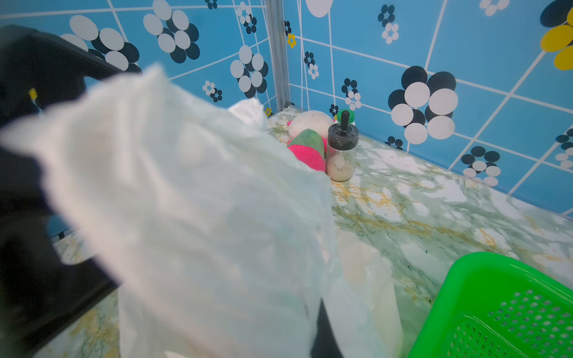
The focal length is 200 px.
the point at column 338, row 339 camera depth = 13 centimeters
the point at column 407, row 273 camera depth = 32 centimeters
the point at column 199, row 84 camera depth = 54 centimeters
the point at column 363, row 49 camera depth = 50 centimeters
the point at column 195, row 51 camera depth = 50 centimeters
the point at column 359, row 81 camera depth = 55 centimeters
